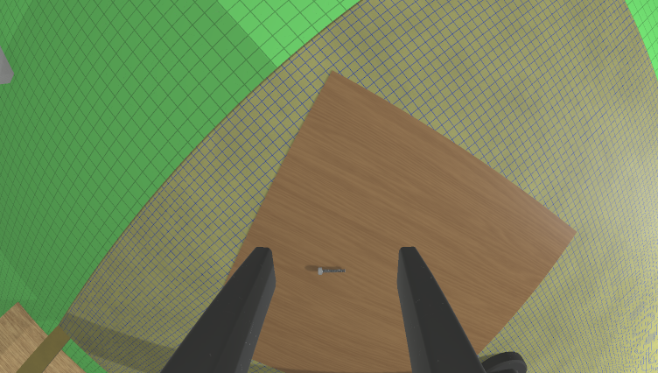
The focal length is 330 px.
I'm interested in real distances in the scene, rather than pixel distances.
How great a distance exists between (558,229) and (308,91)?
0.32 meters

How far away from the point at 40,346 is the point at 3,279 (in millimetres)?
985

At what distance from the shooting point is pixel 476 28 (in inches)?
10.18

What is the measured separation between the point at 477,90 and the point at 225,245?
297 millimetres

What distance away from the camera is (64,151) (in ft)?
3.58

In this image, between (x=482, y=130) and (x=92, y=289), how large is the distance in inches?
20.78

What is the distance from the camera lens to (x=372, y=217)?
0.32 m

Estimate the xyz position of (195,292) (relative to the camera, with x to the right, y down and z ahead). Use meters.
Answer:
(-0.159, 0.124, 0.352)

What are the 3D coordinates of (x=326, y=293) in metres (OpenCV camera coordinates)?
(-0.003, 0.117, 0.345)

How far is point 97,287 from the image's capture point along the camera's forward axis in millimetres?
361

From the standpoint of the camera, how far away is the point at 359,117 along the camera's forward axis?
288 millimetres

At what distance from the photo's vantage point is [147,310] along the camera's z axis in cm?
36.6

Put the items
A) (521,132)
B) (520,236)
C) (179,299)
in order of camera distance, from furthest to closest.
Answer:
(179,299)
(520,236)
(521,132)

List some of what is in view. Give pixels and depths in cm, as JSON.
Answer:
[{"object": "bolt", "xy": [329, 270], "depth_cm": 33.1}]

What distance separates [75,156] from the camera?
1096mm

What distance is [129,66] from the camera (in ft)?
3.25

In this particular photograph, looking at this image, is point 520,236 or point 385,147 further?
point 520,236

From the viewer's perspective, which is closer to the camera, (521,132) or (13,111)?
(521,132)
